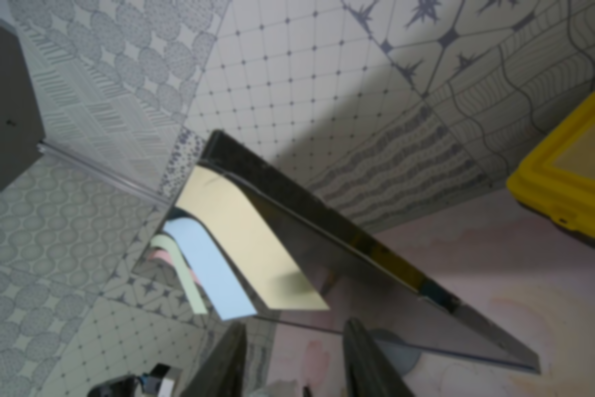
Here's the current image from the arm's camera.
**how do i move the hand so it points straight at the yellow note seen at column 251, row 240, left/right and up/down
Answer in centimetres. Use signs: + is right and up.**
-2.0, 2.5

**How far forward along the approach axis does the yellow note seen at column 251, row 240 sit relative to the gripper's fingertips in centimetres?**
2.5

